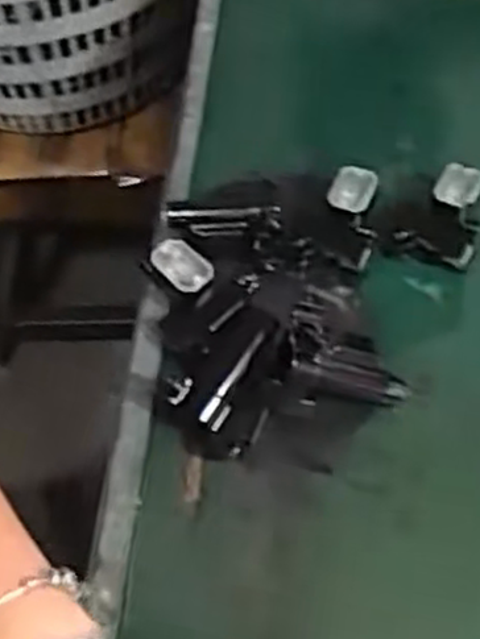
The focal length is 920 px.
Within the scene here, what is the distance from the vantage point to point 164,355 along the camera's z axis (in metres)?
0.566

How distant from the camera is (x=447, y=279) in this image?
0.621 metres

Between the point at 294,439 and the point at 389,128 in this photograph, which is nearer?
the point at 294,439

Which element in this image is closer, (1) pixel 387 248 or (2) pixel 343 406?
(2) pixel 343 406

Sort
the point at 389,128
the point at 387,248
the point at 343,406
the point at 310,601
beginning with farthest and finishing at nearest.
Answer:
1. the point at 389,128
2. the point at 387,248
3. the point at 343,406
4. the point at 310,601

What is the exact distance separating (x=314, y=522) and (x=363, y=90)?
35.3cm

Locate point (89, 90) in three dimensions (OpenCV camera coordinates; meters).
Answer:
(-0.171, -0.260, 1.015)

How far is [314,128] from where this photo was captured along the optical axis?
744mm

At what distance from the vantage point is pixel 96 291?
1.560 metres

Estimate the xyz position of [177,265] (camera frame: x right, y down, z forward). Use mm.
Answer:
(-40, -35, 580)

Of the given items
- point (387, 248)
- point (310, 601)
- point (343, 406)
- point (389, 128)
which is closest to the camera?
point (310, 601)

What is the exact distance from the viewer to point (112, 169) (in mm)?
1047

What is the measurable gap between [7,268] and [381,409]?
108.6 centimetres

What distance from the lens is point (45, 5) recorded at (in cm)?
88.4

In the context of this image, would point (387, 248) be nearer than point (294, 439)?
No

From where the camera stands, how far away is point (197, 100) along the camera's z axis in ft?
2.318

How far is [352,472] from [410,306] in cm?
13.1

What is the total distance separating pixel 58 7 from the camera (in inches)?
35.12

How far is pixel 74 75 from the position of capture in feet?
3.235

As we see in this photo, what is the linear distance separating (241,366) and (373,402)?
0.081 m

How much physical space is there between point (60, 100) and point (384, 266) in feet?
1.767

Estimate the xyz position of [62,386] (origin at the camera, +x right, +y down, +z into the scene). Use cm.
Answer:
(-26.8, 9.9, 139.1)

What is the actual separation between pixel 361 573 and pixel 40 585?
196 millimetres
